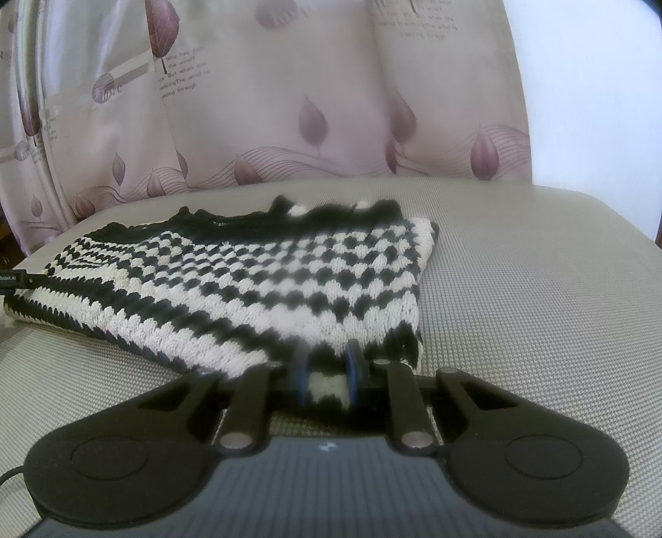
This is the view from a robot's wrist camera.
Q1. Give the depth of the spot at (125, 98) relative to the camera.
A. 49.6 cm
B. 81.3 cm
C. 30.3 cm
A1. A.

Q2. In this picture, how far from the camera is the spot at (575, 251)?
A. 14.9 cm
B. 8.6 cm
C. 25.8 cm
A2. C.

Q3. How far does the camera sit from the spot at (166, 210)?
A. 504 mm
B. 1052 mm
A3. A.

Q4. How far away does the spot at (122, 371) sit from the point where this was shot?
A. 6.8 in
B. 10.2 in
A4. A.

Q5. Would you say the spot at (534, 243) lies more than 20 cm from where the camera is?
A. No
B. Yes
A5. B.

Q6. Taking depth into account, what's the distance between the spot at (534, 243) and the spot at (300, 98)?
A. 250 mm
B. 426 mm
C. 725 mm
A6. B.

